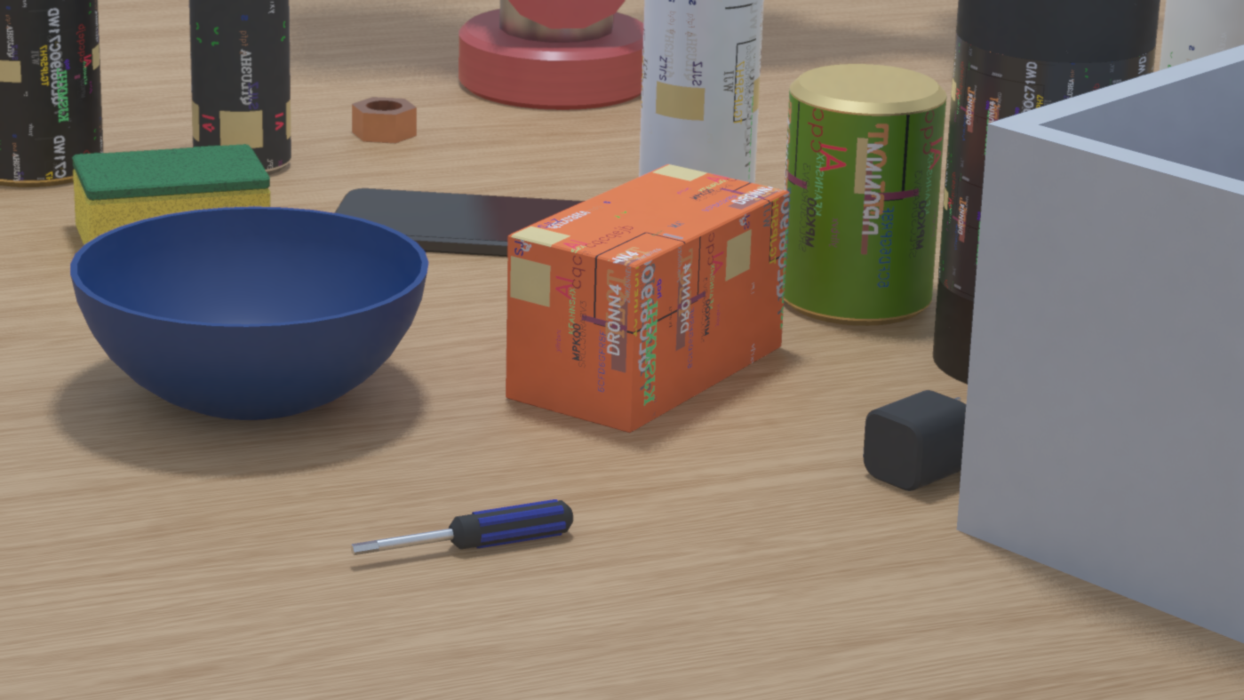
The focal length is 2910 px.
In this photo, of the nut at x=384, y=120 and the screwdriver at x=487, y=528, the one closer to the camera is the screwdriver.
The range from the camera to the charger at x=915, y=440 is 1.19 meters.
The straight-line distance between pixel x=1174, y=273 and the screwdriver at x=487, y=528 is 0.28 meters.
